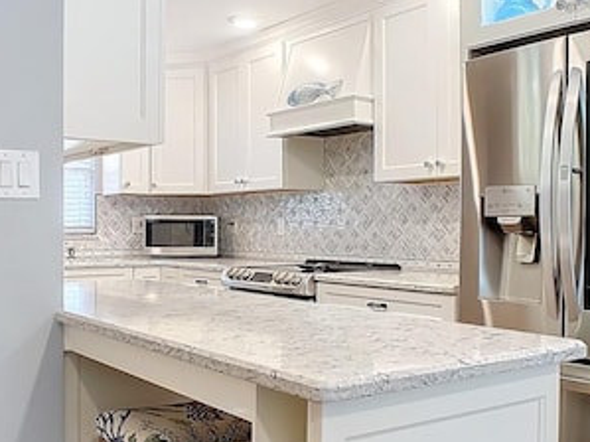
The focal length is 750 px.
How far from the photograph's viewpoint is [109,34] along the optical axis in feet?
6.73

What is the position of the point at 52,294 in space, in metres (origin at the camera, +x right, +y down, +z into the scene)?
(-0.64, 0.19, 1.93)

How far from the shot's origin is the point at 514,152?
261 centimetres

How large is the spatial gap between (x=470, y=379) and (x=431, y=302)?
1745mm

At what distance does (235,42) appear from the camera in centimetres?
489

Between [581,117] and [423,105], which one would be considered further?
[423,105]

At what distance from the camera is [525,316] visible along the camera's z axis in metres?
2.58

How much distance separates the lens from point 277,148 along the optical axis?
15.0 ft

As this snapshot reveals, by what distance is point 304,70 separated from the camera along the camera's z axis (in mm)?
4362

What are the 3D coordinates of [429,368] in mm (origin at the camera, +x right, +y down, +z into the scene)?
(216, 239, 1242)

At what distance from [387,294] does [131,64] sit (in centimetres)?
163

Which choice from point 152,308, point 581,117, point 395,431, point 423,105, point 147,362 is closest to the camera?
point 395,431

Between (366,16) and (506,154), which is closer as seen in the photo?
(506,154)

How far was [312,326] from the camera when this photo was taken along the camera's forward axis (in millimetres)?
1670

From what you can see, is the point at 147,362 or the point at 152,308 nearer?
the point at 147,362

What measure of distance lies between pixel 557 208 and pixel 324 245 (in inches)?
93.0

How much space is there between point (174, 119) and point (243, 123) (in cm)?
63

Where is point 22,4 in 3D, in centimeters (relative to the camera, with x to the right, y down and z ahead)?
(-69, -54, 184)

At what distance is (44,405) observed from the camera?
75.3 inches

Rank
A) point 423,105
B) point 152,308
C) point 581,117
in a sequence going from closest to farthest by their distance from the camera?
1. point 152,308
2. point 581,117
3. point 423,105

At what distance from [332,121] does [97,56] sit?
2045 millimetres

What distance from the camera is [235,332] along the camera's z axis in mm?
1561

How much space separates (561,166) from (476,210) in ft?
1.24
